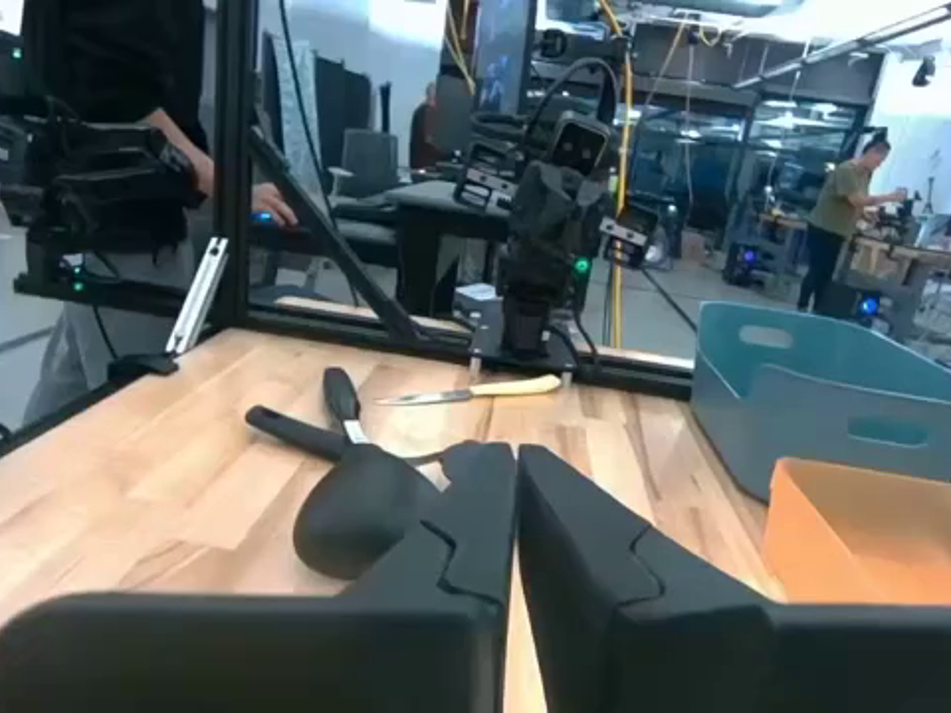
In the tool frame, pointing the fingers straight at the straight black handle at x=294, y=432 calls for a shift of 145 mm to the left and 177 mm down.
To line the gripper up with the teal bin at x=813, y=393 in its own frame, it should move 251 mm to the right and 134 mm down.
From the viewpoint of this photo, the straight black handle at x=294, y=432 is 512 mm away.
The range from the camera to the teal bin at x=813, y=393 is 476 mm.
